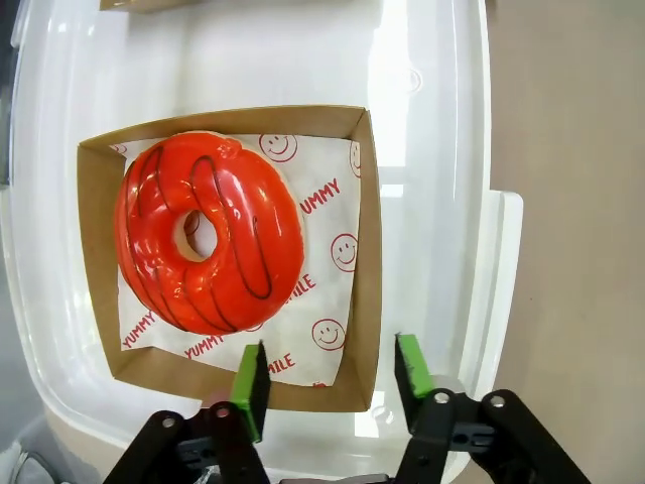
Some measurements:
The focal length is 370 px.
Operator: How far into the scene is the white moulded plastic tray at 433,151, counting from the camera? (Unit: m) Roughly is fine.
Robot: Roughly 0.15 m.
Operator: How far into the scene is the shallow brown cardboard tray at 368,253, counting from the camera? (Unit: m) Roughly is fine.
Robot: Roughly 0.16 m.
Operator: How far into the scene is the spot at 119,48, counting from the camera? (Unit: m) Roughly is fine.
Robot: Roughly 0.16 m.
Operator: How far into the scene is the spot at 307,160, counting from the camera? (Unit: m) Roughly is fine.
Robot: Roughly 0.16 m.
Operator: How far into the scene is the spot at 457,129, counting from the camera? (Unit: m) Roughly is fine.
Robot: Roughly 0.15 m.
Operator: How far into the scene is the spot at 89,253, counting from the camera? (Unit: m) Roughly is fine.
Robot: Roughly 0.16 m.
